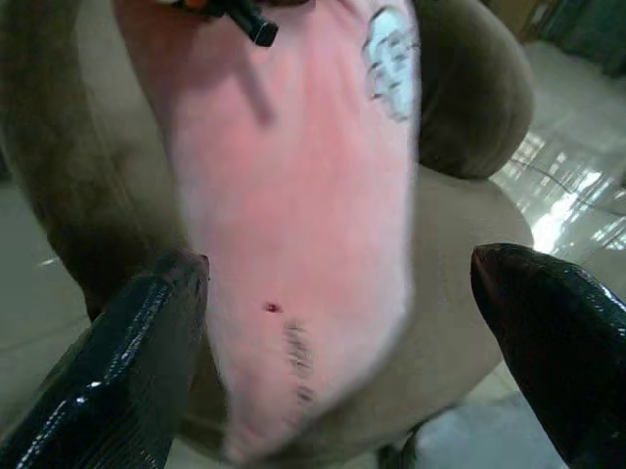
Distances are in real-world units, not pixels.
Please estimate how far point (x=182, y=272) lies from point (x=95, y=192). No need to be exact.
364 mm.
Find the distance between point (x=76, y=145) and the camera. No need to be exact.
385 mm.
Tell me the distance between the camera and point (x=61, y=225). No need to be exact.
387 mm.
Okay, point (x=95, y=192) versus point (x=403, y=356): which one's closer to the camera?
Point (x=95, y=192).
For my depth test, please say which of point (x=115, y=339) and point (x=64, y=33) is the farther object.
Point (x=64, y=33).
how about point (x=182, y=272), is it farther than 53 mm from the camera
(yes/no)
Yes.
Straight-line distance, point (x=64, y=33) to point (x=76, y=145)? No need to be exact.
121 mm.
Point (x=403, y=356) from point (x=115, y=339), distance? No need to be exact.
465 mm.
